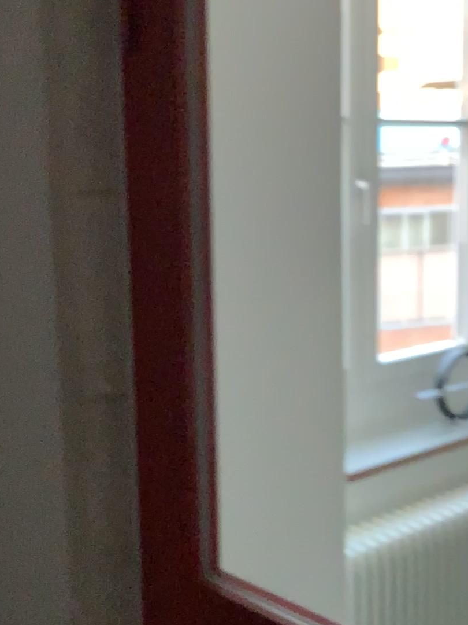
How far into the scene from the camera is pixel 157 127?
1.31 metres

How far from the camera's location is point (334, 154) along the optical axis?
6.11 feet

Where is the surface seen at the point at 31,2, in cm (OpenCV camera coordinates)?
(-30, -45, 135)

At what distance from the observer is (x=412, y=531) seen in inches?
99.6

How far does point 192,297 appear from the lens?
1282 mm

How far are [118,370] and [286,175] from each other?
58cm

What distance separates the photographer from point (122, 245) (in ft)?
4.52

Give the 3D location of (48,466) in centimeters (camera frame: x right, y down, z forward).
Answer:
(-30, 25, 152)

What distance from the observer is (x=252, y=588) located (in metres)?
1.33

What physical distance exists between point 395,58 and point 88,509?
326 centimetres

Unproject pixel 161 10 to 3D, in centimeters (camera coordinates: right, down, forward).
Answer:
(-10, -41, 127)

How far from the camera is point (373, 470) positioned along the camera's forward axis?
2.67m

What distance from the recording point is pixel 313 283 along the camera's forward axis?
184 cm

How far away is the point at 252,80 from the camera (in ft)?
5.60
